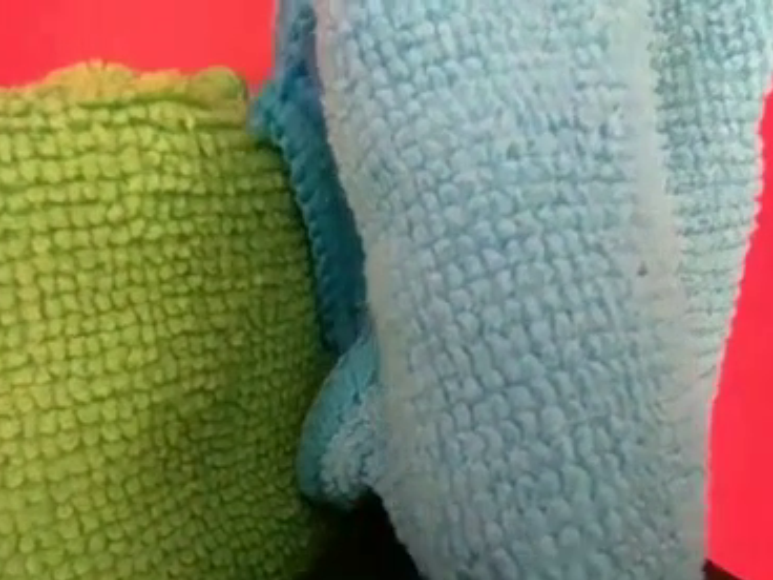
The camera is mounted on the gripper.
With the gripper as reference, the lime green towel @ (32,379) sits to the left.
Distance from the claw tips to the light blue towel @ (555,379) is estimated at 0.050 meters.
